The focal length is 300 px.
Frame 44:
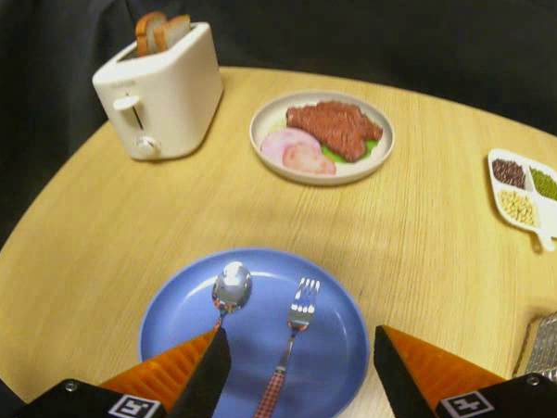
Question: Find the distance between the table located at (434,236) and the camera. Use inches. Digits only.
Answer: 12.2

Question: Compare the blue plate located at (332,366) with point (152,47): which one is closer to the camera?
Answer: blue plate located at (332,366)

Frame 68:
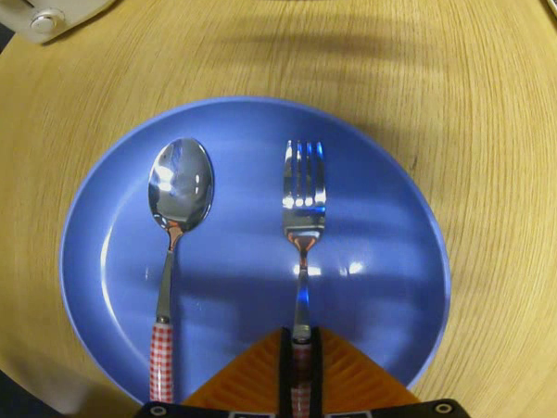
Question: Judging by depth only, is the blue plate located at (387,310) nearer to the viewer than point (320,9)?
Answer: Yes.

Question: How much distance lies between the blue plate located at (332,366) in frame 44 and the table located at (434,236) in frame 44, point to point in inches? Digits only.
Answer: 7.7

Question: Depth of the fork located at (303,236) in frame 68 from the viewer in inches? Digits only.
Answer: 5.9

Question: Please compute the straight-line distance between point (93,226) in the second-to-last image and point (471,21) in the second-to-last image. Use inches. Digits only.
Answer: 29.3

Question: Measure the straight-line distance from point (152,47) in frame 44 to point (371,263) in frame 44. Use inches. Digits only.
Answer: 16.4

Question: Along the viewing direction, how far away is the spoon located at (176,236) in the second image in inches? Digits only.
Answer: 6.3

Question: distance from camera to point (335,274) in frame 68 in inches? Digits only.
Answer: 5.9

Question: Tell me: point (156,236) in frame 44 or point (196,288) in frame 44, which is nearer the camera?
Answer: point (196,288) in frame 44

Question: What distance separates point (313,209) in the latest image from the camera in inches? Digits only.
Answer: 5.9

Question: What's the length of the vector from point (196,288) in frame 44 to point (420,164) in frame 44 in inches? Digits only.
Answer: 13.4

